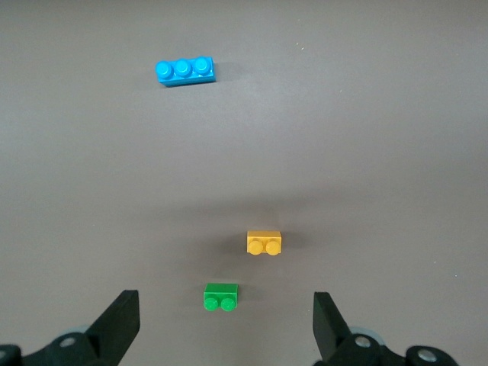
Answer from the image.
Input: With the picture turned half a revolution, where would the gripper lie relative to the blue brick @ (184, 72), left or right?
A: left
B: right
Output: A
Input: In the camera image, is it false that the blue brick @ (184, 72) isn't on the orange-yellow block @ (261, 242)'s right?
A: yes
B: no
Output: B
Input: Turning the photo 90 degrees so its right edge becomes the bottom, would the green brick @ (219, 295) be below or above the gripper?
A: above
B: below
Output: A
